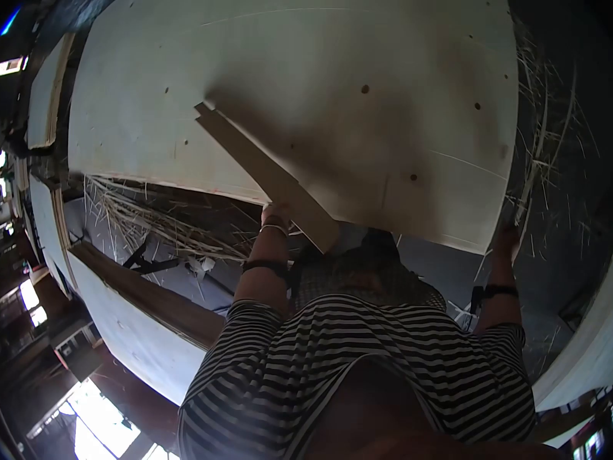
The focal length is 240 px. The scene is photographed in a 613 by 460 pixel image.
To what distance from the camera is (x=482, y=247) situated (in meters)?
0.557

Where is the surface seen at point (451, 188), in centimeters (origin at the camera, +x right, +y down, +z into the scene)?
(38.9, -11.3, 54.4)

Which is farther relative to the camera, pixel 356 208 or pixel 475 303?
pixel 356 208

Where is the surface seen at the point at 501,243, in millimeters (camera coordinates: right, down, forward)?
(481, 28, 436)

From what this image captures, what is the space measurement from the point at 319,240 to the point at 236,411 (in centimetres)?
49.4

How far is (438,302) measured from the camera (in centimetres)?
62.4

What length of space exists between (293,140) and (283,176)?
10.1 cm

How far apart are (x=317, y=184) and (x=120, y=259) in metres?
2.490

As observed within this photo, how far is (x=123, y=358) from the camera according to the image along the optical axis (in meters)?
1.380

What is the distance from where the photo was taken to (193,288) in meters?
1.725

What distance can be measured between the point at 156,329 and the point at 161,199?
94.4cm

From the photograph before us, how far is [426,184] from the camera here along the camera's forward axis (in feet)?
1.829

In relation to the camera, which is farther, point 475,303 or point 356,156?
point 356,156

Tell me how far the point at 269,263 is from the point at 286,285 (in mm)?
56

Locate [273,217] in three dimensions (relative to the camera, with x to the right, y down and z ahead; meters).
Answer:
(-0.074, -0.027, 0.533)

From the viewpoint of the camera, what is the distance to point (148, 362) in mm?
1119

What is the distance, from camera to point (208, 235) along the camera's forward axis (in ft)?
4.842

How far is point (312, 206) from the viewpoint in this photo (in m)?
0.620

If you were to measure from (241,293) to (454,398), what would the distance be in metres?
0.373

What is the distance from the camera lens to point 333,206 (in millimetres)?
616
